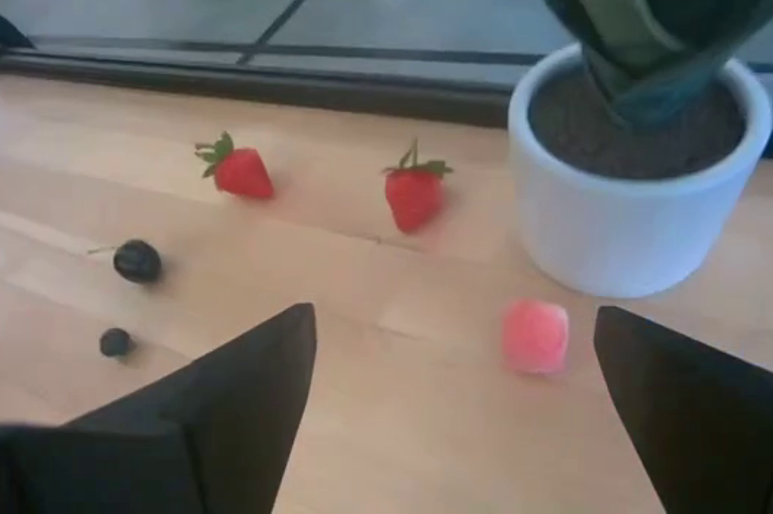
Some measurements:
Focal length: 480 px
<question>Turning the picture 90 degrees anticlockwise into portrait, which half would hold the small red strawberry @ <236, 164>, the top or bottom?</question>
<answer>Bottom.</answer>
<question>When the small red strawberry @ <236, 164> is dragged toward the photo's centre, which side of it leads, left or right?</question>
<answer>Right.</answer>
